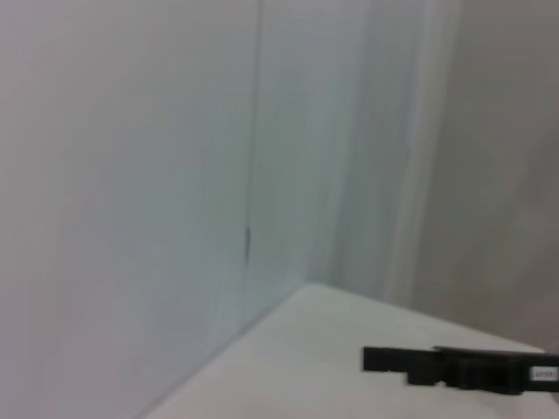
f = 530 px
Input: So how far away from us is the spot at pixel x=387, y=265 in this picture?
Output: 1.21 metres
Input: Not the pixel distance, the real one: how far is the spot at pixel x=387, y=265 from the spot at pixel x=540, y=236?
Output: 0.41 metres
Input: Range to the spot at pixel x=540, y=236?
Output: 1.32 metres
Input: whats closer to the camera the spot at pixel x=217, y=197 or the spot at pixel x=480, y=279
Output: The spot at pixel x=217, y=197
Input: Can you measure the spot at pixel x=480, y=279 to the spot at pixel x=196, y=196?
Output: 1.07 metres
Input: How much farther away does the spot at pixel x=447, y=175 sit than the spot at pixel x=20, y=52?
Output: 1.06 metres
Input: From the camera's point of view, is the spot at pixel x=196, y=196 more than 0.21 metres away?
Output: Yes
